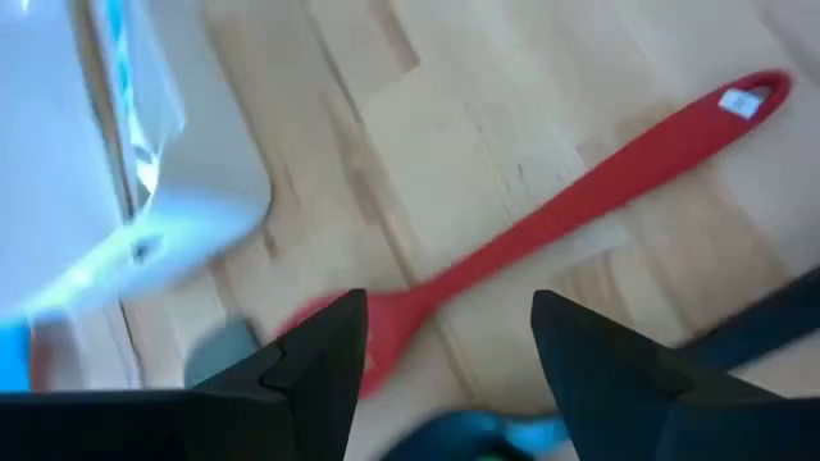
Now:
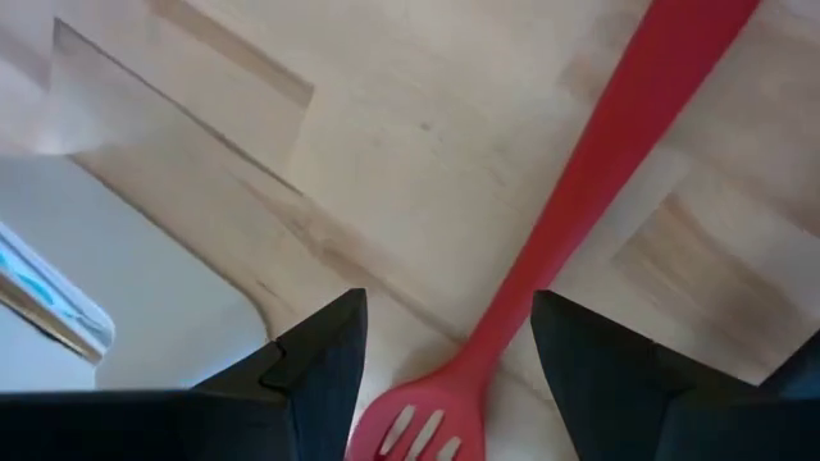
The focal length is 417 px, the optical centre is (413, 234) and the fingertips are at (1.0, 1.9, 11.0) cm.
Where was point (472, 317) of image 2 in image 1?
[431, 269]
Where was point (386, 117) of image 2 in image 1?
[457, 108]
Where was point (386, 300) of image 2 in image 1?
[377, 230]
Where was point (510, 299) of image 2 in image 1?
[468, 268]
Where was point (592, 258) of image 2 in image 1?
[540, 267]
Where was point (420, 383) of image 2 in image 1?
[369, 298]
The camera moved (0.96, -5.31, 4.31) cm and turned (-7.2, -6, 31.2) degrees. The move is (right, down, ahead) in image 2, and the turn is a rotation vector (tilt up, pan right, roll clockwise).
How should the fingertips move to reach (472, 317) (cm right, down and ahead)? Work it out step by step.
In image 1: (431, 269)
Lens distortion: small
Corrected for the turn = (431, 269) rotated by (7.2, 6, -31.2) degrees = (475, 193)
Disparity in y = 193 - 317 = -124 px
Pixels from centre = 193 - 234 = -41 px
Depth = (focal length * move down - pixels from centre * move ahead) / disparity = (417 * (-5.31) - (-41) * 4.31) / (-124) = (-2214.27 - (-176.71)) / (-124) = -2037.56 / (-124) = 16.4 cm
Right of the camera = (x - centre x) * depth / focal length = (472 - 413) * 16.4 / 417 = 2.3 cm
Down from the camera = (y - centre y) * depth / focal length = (317 - 234) * 16.4 / 417 = 3.3 cm
Offset = (right, down, depth) - fingertips = (2.3, 3.3, 16.4) - (1.0, 1.9, 11.0) = (1.3, 1.4, 5.4) cm
Is that point where the fingertips would close? no
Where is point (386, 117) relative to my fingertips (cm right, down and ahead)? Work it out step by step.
In image 1: (457, 108)
Lens distortion: small
Corrected for the turn = (457, 108) rotated by (7.2, 6, -31.2) degrees = (412, 33)
Disparity in y = 33 - 117 = -84 px
Pixels from centre = 33 - 234 = -201 px
Depth = (focal length * move down - pixels from centre * move ahead) / disparity = (417 * (-5.31) - (-201) * 4.31) / (-84) = (-2214.27 - (-866.31)) / (-84) = -1347.96 / (-84) = 16.0 cm
Right of the camera = (x - centre x) * depth / focal length = (386 - 413) * 16.0 / 417 = -1.0 cm
Down from the camera = (y - centre y) * depth / focal length = (117 - 234) * 16.0 / 417 = -4.5 cm
Offset = (right, down, depth) - fingertips = (-1.0, -4.5, 16.0) - (1.0, 1.9, 11.0) = (-2.0, -6.4, 5.0) cm
Is that point where the fingertips would close? no
